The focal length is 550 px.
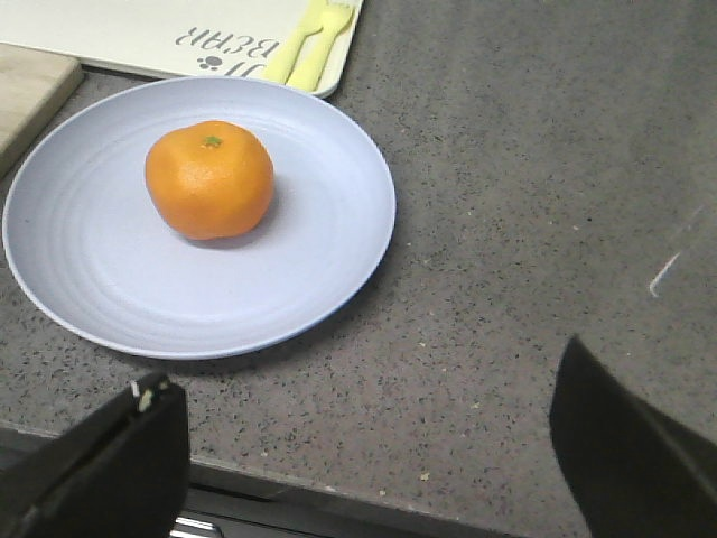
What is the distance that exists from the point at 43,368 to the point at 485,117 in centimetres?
35.7

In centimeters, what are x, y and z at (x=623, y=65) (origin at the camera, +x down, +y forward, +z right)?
(-17.6, 51.6, 24.9)

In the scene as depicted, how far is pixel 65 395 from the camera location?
0.282 metres

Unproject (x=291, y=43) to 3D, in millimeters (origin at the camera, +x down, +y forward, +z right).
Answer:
(-183, 478, -55)

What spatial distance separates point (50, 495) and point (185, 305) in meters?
0.252

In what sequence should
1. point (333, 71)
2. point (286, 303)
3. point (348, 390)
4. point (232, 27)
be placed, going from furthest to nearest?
point (232, 27) → point (333, 71) → point (286, 303) → point (348, 390)

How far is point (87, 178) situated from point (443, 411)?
0.873ft

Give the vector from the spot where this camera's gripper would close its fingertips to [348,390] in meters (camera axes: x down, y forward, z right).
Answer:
(0.040, 0.179, -0.006)

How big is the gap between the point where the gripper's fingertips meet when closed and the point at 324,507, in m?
0.180

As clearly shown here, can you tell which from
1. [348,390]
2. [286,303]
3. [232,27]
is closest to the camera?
[348,390]

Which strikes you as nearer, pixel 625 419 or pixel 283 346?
pixel 625 419

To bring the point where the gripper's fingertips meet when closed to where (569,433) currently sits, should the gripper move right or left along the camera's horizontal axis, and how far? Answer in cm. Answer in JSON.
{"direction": "right", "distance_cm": 3.8}

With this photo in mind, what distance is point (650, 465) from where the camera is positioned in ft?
0.264

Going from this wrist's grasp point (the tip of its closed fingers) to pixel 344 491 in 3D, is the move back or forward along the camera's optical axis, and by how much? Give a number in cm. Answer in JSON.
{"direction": "forward", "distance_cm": 14.8}

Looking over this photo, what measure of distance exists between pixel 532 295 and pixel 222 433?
200 millimetres

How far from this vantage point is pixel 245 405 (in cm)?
28.6

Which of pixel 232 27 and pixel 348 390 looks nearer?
pixel 348 390

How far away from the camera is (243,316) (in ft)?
1.028

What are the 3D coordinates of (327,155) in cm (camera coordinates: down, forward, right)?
(-7.1, 38.9, -1.9)

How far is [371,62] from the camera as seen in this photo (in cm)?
48.2

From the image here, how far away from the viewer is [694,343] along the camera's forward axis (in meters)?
0.334

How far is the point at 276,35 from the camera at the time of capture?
48.9 cm

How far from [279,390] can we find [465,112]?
10.95 inches

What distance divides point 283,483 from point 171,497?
168 mm

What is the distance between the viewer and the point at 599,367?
0.353 ft

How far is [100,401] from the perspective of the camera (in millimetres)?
282
